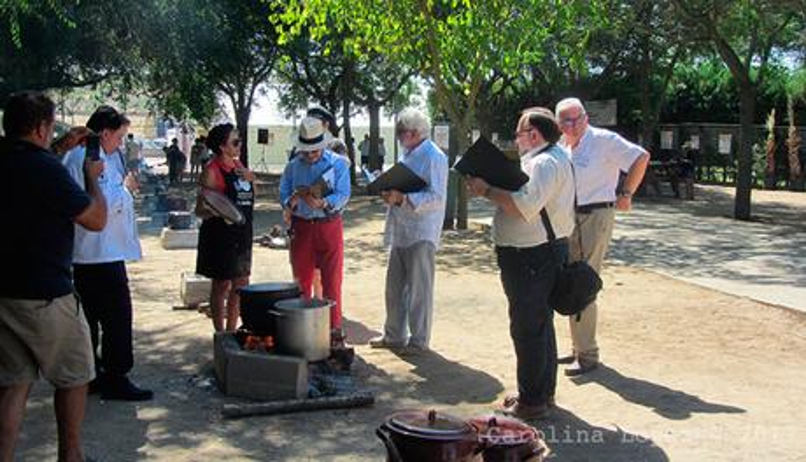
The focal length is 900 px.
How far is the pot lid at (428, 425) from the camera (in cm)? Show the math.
Endpoints: (383, 423), (473, 428)
Physical size ≈ 35.3 cm
Size in the image = √((473 - 383)² + (428 - 423)²) = 90 px
Distance from the camera = focal length · physical size / size in the image = 900 · 35.3 / 90 = 353.0 cm
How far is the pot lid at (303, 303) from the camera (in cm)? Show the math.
Endpoints: (275, 304), (330, 301)
Physical size ≈ 35.6 cm
Size in the image = √((330 - 275)² + (304 - 301)²) = 55 px
Distance from the camera = focal length · physical size / size in the image = 900 · 35.6 / 55 = 582.5 cm
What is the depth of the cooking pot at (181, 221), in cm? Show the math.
Endpoints: (167, 220), (193, 220)
Physical size ≈ 39.9 cm
Size in the image = 193 - 167 = 26 px
Distance from the camera = focal length · physical size / size in the image = 900 · 39.9 / 26 = 1381.2 cm
